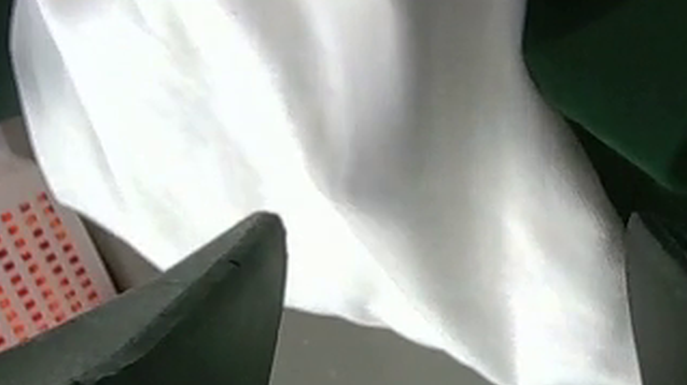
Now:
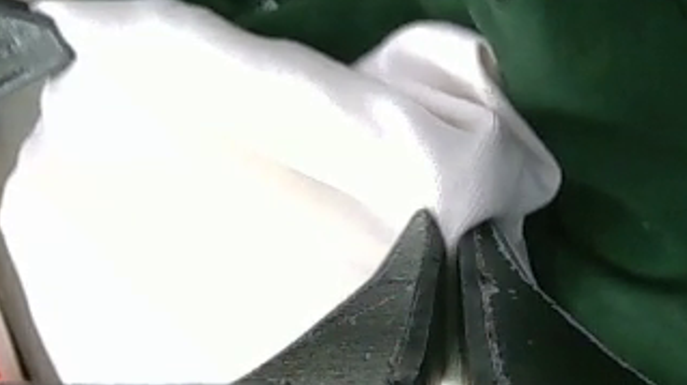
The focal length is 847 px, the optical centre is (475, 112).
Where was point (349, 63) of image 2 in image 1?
out of view
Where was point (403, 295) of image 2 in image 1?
on the gripper
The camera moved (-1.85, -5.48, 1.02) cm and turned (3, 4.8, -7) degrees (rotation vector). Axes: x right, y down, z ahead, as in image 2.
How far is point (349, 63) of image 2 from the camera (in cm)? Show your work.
Same point in image 1: out of view, so can't triangulate
Depth: about 20.3 cm
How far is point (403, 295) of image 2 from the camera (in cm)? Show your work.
Same point in image 1: it moves with the camera, so can't triangulate
Depth: about 10.2 cm
